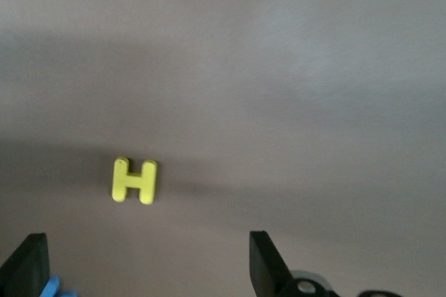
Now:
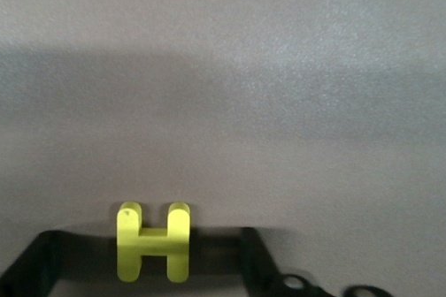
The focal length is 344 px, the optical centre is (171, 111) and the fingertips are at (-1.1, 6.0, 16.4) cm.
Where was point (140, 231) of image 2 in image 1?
[127, 173]
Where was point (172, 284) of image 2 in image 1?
[144, 204]
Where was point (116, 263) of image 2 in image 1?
[111, 189]
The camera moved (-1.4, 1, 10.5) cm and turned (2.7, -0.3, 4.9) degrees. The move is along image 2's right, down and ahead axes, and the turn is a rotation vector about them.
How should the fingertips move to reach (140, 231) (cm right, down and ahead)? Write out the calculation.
Same point in image 1: (127, 173)
Lens distortion: small
Corrected for the turn = (127, 173) rotated by (-2.7, 0.3, -4.9) degrees = (135, 193)
Disparity in y = 193 - 231 = -38 px
Pixels from centre = 193 - 111 = 82 px
Depth = (focal length × move down - pixels from centre × move ahead) / disparity = (344 × 1 - 82 × 10.5) / (-38) = (344 - 861) / (-38) = -517 / (-38) = 13.6 cm
Right of the camera = (x - centre x) × depth / focal length = (140 - 171) × 13.6 / 344 = -1.2 cm
Down from the camera = (y - centre y) × depth / focal length = (231 - 111) × 13.6 / 344 = 4.7 cm
Offset = (right, down, depth) - fingertips = (-1.2, 4.7, 13.6) - (-1.1, 6.0, 16.4) = (-0.1, -1.3, -2.8) cm
Would the fingertips close on that exact spot? maybe
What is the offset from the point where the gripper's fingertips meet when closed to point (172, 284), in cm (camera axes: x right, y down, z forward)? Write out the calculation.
Same point in image 1: (144, 204)
Lens distortion: small
Corrected for the turn = (144, 204) rotated by (-2.7, 0.3, -4.9) degrees = (154, 224)
Disparity in y = 224 - 284 = -60 px
Pixels from centre = 224 - 111 = 113 px
Depth = (focal length × move down - pixels from centre × move ahead) / disparity = (344 × 1 - 113 × 10.5) / (-60) = (344 - 1186.5) / (-60) = -842.5 / (-60) = 14.0 cm
Right of the camera = (x - centre x) × depth / focal length = (172 - 171) × 14.0 / 344 = 0.0 cm
Down from the camera = (y - centre y) × depth / focal length = (284 - 111) × 14.0 / 344 = 7.0 cm
Offset = (right, down, depth) - fingertips = (0.0, 7.0, 14.0) - (-1.1, 6.0, 16.4) = (1.1, 1.0, -2.4) cm
Would the fingertips close on that exact spot? yes
